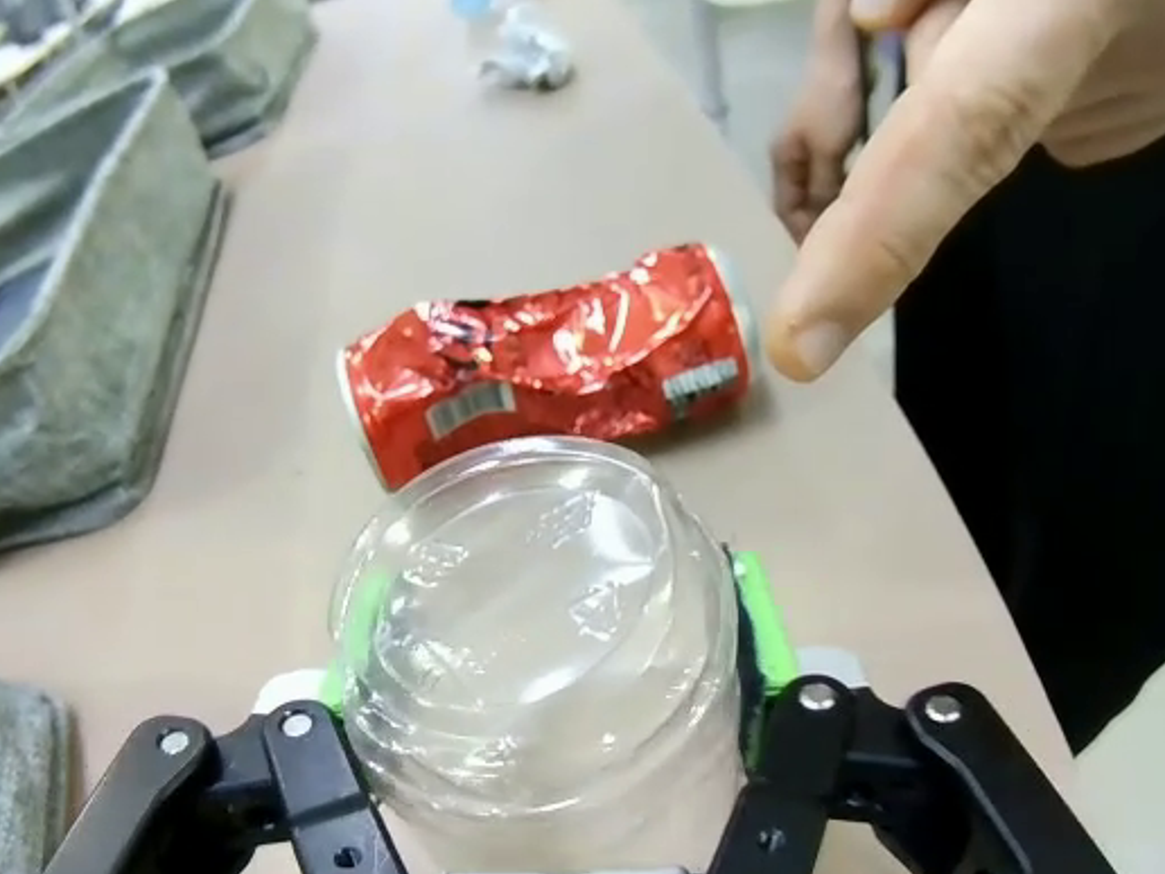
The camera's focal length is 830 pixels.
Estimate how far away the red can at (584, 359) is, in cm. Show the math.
Physical size ≈ 11.6 cm
Opposite edges: (353, 411), (738, 325)
Size in pixels = sqrt((738 - 353)^2 + (411 - 325)^2) = 394 px
Distance = focal length * physical size / size in pixels = 830 * 11.6 / 394 = 24.4 cm
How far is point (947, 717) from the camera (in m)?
0.09
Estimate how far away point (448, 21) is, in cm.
67.0
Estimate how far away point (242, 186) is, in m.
0.51
